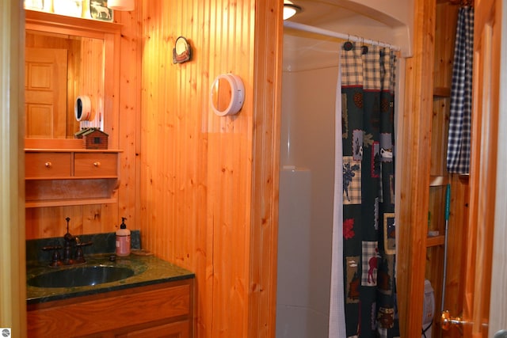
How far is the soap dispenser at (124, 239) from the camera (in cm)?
279.5
